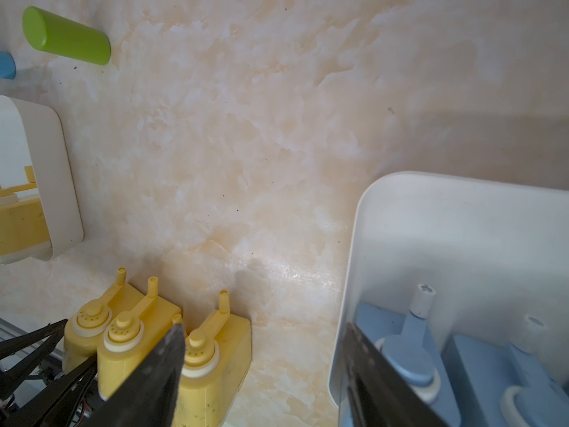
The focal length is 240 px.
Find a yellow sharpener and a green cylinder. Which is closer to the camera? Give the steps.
Yellow sharpener: at (84, 328), depth: about 24.4 cm
Green cylinder: at (54, 34), depth: about 19.7 cm
Depths: 19.7 < 24.4
Answer: green cylinder
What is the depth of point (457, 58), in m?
0.148
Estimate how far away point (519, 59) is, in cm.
13.8
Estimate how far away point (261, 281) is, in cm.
24.0
